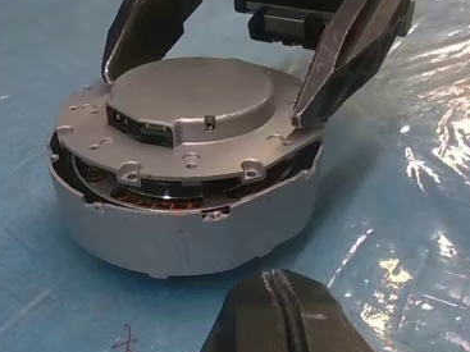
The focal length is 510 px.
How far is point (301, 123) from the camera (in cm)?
16.2
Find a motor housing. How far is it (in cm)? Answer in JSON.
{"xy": [188, 232], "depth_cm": 14.9}
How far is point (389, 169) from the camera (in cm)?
23.0
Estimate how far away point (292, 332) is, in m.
0.074
